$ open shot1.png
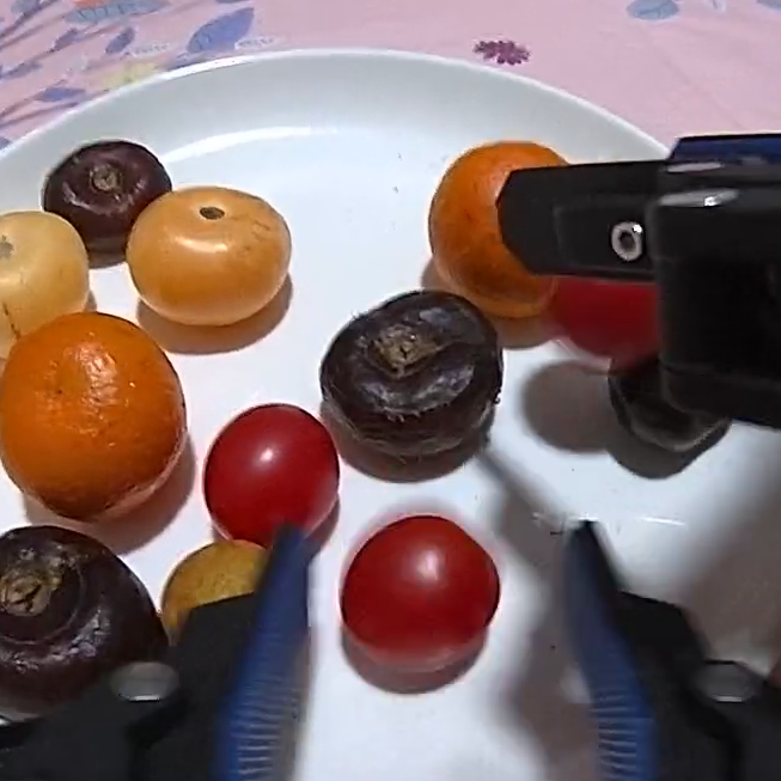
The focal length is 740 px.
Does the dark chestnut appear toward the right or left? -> left
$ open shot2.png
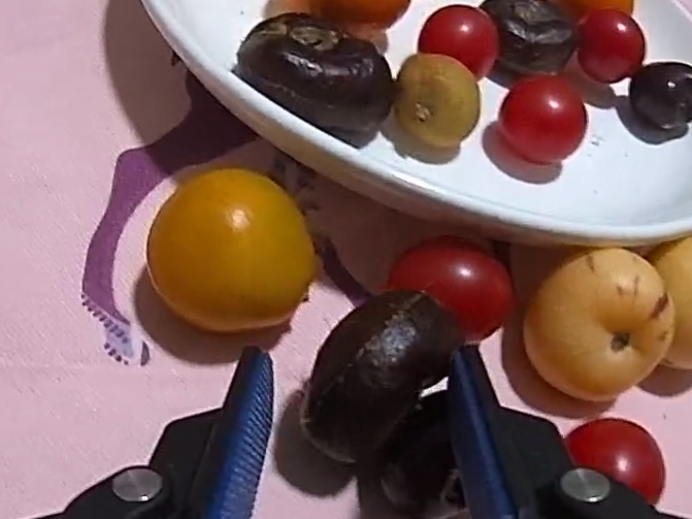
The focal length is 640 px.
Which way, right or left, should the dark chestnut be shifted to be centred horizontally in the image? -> left
